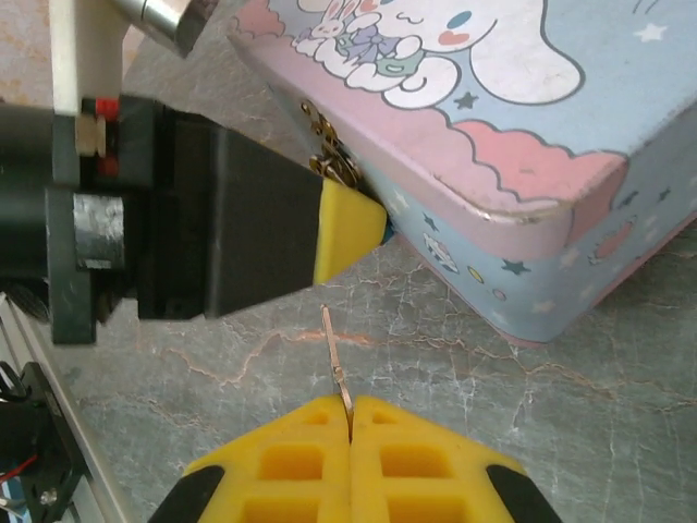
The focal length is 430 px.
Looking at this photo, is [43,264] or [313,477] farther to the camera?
[43,264]

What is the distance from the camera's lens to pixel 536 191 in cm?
8.2

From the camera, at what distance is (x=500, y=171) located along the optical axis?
0.088 metres

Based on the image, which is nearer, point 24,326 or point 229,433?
point 229,433

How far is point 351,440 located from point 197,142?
0.093 m

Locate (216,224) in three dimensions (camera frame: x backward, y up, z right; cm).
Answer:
(-12.6, 1.0, -4.1)

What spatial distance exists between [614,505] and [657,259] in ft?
0.294

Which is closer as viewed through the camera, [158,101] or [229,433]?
[158,101]

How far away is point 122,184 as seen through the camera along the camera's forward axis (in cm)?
11.1

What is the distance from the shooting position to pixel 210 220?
0.421 feet

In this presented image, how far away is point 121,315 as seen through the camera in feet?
1.311

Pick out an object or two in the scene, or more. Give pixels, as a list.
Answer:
- key [335,365]

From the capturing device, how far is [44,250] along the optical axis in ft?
0.395

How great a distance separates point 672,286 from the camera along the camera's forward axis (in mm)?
155

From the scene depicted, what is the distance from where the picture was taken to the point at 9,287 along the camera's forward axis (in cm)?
13.3

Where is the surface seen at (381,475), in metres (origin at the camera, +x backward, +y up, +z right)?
(-0.062, -0.032, 0.004)

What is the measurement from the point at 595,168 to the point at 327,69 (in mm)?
85

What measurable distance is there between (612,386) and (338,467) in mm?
136
